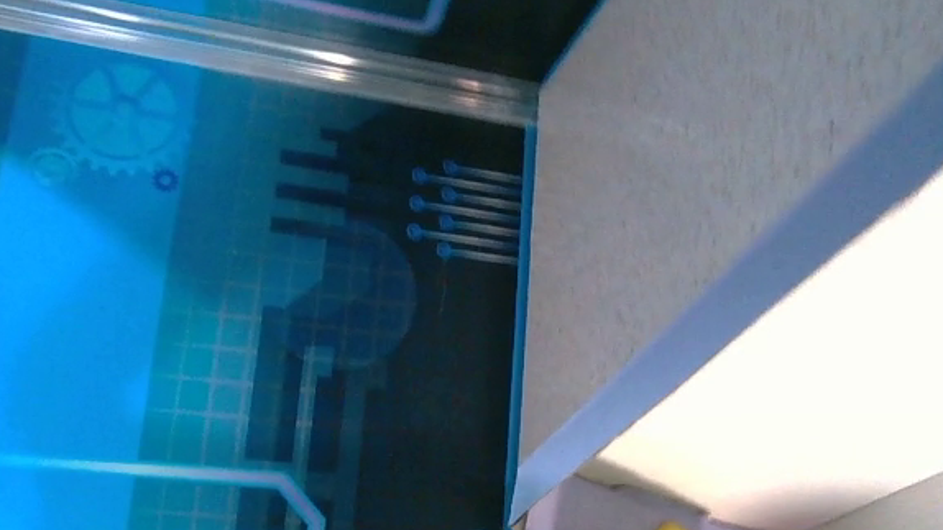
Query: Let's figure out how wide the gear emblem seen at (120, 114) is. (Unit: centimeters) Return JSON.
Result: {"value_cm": 13.4}
